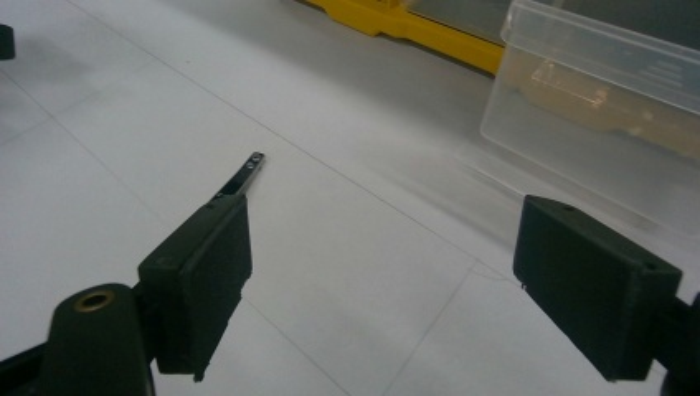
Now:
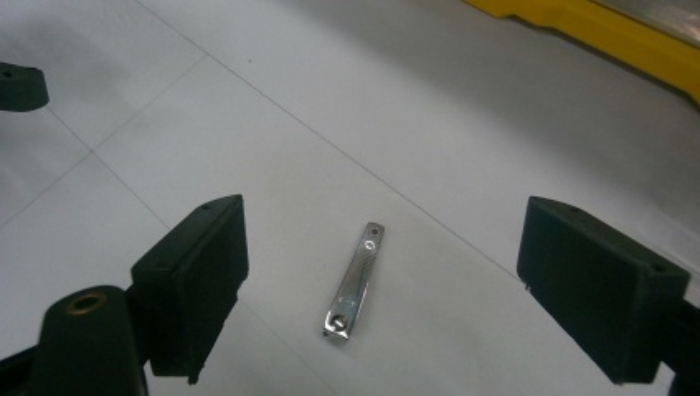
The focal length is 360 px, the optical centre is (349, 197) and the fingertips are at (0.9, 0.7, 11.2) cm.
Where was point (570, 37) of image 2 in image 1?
[417, 43]
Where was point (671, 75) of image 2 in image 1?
[477, 60]
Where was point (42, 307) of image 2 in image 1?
out of view
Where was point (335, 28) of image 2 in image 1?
[256, 43]
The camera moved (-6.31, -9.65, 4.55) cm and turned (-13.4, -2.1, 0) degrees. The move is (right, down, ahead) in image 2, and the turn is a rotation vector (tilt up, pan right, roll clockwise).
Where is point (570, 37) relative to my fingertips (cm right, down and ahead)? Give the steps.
Match in image 1: (417, 43)
Lens distortion: small
With the camera's turn undone = (417, 43) rotated by (13.4, 2.1, 0) degrees = (442, -72)
Disparity in x = 442 − 570 = -128 px
Pixels from centre = 442 − 349 = 93 px
Depth = (focal length × move right − pixels from centre × move ahead) / disparity = (360 × (-6.31) − 93 × 4.55) / (-128) = (-2271.6 − 423.15) / (-128) = -2694.75 / (-128) = 21.1 cm
Right of the camera ≈ 13.1 cm
Down from the camera ≈ -9.5 cm
From the fingertips = (right, down, depth) − fingertips = (13.1, -9.5, 21.1) − (0.9, 0.7, 11.2) = (12.2, -10.2, 9.9) cm
Is that point where the fingertips would close? no
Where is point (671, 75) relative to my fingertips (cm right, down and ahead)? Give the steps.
Match in image 1: (477, 60)
Lens distortion: small
With the camera's turn undone = (477, 60) rotated by (13.4, 2.1, 0) degrees = (510, -51)
Disparity in x = 510 − 671 = -161 px
Pixels from centre = 510 − 349 = 161 px
Depth = (focal length × move right − pixels from centre × move ahead) / disparity = (360 × (-6.31) − 161 × 4.55) / (-161) = (-2271.6 − 732.55) / (-161) = -3004.15 / (-161) = 18.7 cm
Right of the camera ≈ 16.9 cm
Down from the camera ≈ -6.4 cm
From the fingertips = (right, down, depth) − fingertips = (16.9, -6.4, 18.7) − (0.9, 0.7, 11.2) = (16.0, -7.1, 7.5) cm
Is that point where the fingertips would close? no
